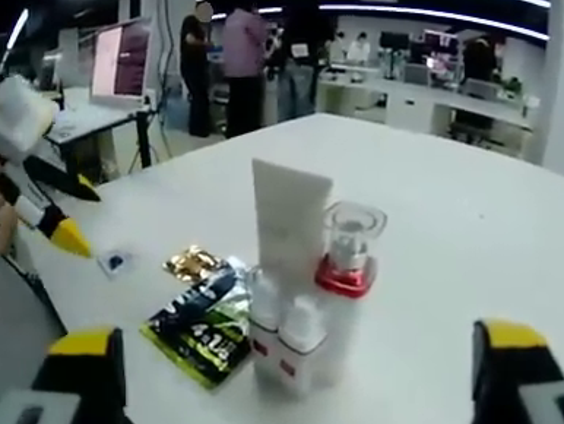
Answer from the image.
Query: How much greater is the camera distance to the point at (x=428, y=10) than to the point at (x=48, y=199), in m? Leave out the unit.
Result: 3.355
Query: Which is the more distant of the point at (x=304, y=262) and the table at (x=491, y=266)?
Result: table at (x=491, y=266)
Query: How far from the camera would you say the point at (x=67, y=328) is, in m? Leave out the unit.
Result: 0.274
Query: Along the viewing direction, how far away is the point at (x=301, y=240), in m? Leave out the unit.
Result: 0.204
